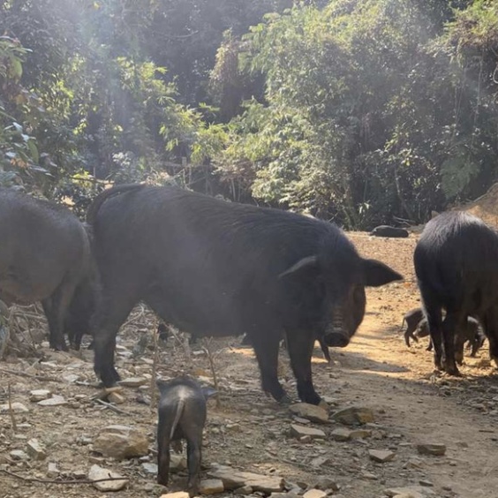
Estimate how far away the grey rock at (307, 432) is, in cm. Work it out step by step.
Endpoints: (289, 429), (326, 436)
Physical span: about 21.3 cm
Apparent span = sqrt((326 - 289)^2 + (436 - 429)^2) = 38 px
Focal length: about 860 px
Depth = focal length * physical span / apparent span = 860 * 21.3 / 38 = 482.1 cm
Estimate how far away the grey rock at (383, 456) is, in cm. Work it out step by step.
Endpoints: (368, 453), (395, 454)
Physical span: about 14.4 cm
Apparent span = sqrt((395 - 368)^2 + (454 - 453)^2) = 27 px
Depth = focal length * physical span / apparent span = 860 * 14.4 / 27 = 458.7 cm
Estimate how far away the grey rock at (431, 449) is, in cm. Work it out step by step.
Endpoints: (416, 448), (446, 450)
Physical span: about 16.6 cm
Apparent span = sqrt((446 - 416)^2 + (450 - 448)^2) = 30 px
Depth = focal length * physical span / apparent span = 860 * 16.6 / 30 = 475.9 cm
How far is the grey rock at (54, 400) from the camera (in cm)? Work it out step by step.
Endpoints: (38, 402), (67, 401)
Physical span: about 16.6 cm
Apparent span = sqrt((67 - 38)^2 + (402 - 401)^2) = 29 px
Depth = focal length * physical span / apparent span = 860 * 16.6 / 29 = 492.3 cm
